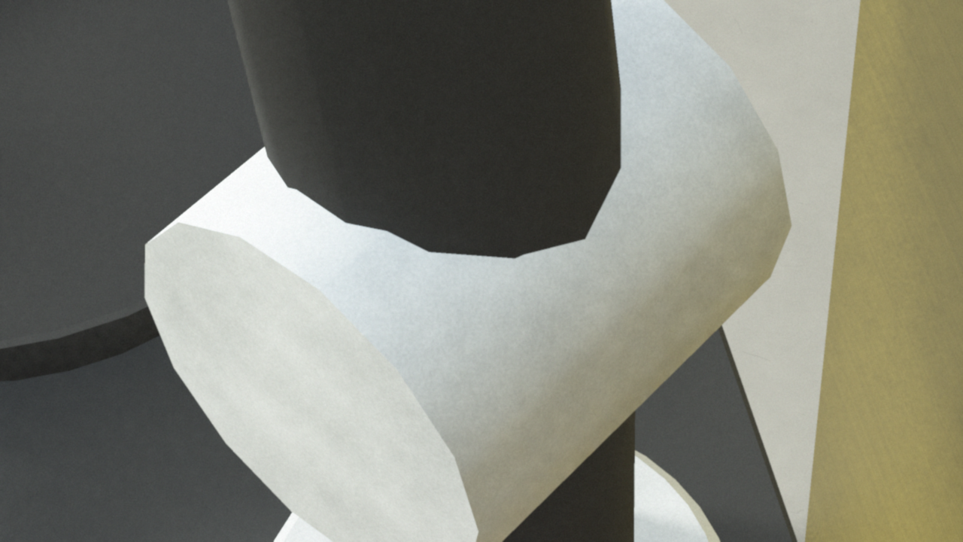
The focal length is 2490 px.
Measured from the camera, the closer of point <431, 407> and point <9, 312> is point <431, 407>.
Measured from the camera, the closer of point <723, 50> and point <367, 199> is point <367, 199>.
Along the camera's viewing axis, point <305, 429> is 541 millimeters out.
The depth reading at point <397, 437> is 511 millimeters.
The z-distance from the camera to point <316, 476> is 553 millimeters.
